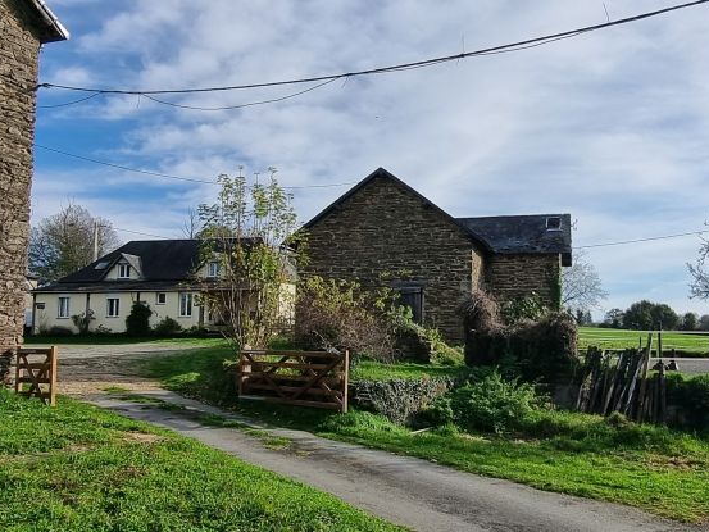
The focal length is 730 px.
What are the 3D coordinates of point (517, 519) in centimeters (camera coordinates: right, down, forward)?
(172, 268, 752)

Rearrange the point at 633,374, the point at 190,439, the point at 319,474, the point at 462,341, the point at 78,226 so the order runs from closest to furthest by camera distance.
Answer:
1. the point at 319,474
2. the point at 190,439
3. the point at 633,374
4. the point at 462,341
5. the point at 78,226

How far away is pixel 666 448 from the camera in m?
12.3

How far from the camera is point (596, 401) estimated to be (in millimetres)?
16701

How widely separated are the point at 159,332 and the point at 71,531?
35.6 m

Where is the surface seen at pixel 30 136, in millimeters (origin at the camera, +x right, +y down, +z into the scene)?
(-6667, -2689, 15964)

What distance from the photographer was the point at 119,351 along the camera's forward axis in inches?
1150

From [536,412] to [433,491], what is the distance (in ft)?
23.0

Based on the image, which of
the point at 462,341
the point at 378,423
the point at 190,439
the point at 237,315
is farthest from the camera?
the point at 462,341

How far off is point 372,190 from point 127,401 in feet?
45.1

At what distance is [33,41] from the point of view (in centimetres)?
1624

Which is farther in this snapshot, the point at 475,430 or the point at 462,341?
the point at 462,341

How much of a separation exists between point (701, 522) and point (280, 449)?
6285 mm

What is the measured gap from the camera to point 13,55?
624 inches

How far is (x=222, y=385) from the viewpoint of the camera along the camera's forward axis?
17304 millimetres

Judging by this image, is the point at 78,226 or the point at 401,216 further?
the point at 78,226

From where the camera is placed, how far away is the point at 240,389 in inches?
636

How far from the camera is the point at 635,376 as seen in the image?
1637cm

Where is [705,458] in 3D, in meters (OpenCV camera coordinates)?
(5.90, 3.24, 11.65)

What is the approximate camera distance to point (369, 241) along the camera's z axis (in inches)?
1072

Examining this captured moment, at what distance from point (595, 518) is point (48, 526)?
5250mm

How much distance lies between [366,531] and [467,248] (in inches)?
795
